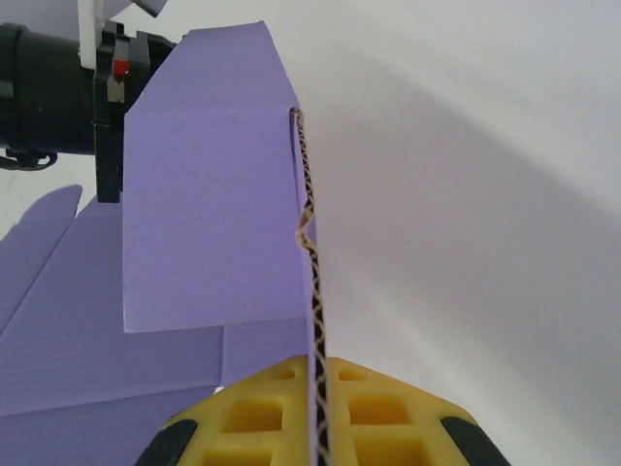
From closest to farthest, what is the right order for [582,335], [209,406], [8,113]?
[209,406] → [8,113] → [582,335]

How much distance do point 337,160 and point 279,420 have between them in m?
0.292

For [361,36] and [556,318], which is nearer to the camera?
[556,318]

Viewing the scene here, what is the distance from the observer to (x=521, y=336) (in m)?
0.252

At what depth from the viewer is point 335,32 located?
42.1 cm

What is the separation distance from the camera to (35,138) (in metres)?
0.195

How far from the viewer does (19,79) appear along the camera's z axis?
185 millimetres

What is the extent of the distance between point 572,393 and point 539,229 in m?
0.113

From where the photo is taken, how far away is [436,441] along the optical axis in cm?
5.7

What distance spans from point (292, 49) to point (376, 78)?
109 mm

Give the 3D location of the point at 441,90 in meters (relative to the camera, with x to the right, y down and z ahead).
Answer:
(0.122, -0.133, 0.356)

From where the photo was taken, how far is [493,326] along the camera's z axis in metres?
0.258

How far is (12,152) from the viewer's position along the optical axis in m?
0.197

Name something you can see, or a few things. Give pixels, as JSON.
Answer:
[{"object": "panel", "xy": [205, 215]}]

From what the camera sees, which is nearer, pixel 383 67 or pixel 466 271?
pixel 466 271

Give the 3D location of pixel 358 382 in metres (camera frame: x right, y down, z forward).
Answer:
(0.009, 0.030, 0.077)

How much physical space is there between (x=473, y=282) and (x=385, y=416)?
8.86 inches

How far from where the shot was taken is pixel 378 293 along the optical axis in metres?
0.283
